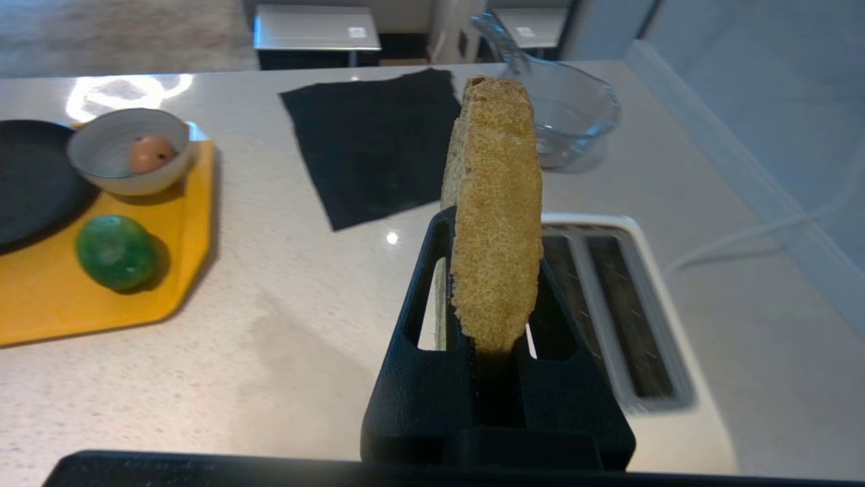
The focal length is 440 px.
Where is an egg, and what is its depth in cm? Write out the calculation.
Position in the image: (151, 153)
Edges: (129, 159), (172, 146)
Size in the image = √((172 - 129)² + (159 - 146)²) = 45 px
Physical size ≈ 4.8 cm
Depth = focal length · physical size / size in the image = 440 · 4.8 / 45 = 46.9 cm
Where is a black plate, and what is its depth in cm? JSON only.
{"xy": [46, 193], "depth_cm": 47.6}
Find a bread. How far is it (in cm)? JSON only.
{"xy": [490, 187], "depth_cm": 9.1}
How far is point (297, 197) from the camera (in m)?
0.54
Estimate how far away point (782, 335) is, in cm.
50.9
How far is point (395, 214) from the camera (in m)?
0.54
